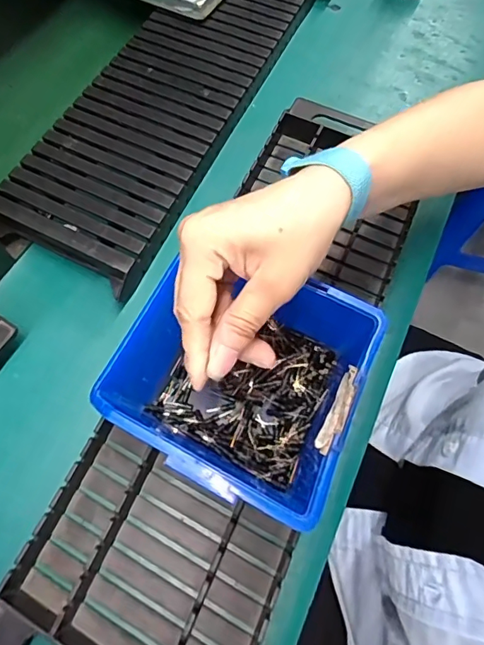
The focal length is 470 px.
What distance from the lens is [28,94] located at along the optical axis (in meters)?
0.450

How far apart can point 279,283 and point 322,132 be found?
0.236 meters

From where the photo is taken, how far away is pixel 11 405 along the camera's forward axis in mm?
346

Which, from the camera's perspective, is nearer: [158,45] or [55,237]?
[55,237]

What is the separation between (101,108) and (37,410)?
257 millimetres

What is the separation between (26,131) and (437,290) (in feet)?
3.599

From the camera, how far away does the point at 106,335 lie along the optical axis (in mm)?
365

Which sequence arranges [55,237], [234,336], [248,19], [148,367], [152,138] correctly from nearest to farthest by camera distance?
[234,336] → [148,367] → [55,237] → [152,138] → [248,19]

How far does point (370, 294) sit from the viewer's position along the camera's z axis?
38.0cm

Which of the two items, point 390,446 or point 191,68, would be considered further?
point 390,446

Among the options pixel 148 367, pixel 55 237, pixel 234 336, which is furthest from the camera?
pixel 55 237

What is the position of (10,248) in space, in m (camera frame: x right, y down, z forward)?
(-0.191, -0.064, 0.372)

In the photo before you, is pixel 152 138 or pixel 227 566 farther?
pixel 152 138

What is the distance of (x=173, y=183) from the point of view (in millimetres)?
370

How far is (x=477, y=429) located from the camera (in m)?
0.279

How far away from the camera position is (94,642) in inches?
12.14

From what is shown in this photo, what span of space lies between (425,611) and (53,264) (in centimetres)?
32.6

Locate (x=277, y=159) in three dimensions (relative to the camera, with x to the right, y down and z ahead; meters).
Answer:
(0.032, -0.155, 0.418)

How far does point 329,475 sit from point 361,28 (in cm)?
48.3

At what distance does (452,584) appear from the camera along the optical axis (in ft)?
0.795

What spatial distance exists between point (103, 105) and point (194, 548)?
350 mm

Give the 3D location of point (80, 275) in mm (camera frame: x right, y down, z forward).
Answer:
(-134, -42, 380)

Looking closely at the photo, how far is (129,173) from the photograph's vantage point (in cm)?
36.9
